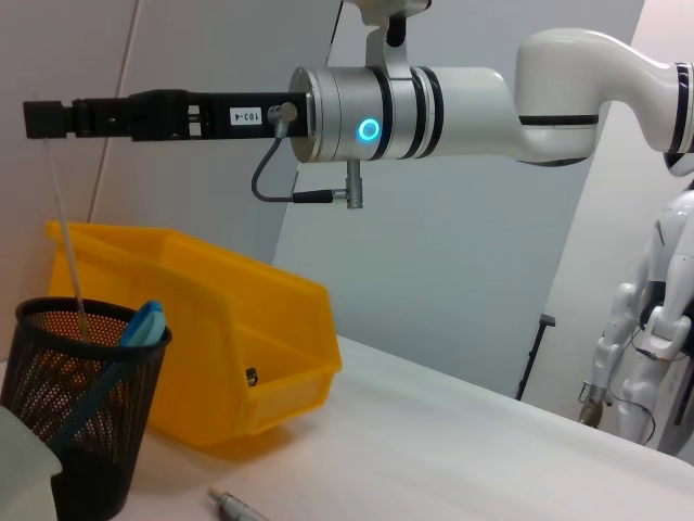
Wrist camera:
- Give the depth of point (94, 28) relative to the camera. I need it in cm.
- ~52.4 cm.
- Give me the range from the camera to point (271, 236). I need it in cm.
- ~93.8 cm.
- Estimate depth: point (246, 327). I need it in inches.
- ~23.3 in.
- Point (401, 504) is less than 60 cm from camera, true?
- Yep.
